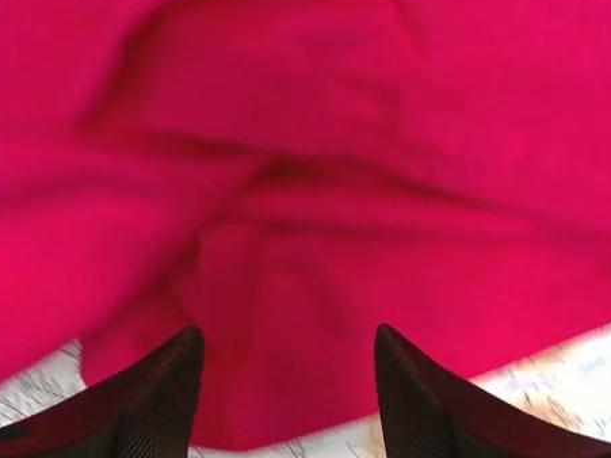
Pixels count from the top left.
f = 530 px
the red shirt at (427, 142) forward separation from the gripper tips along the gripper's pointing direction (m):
0.057
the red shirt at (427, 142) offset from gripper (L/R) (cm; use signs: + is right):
4.4
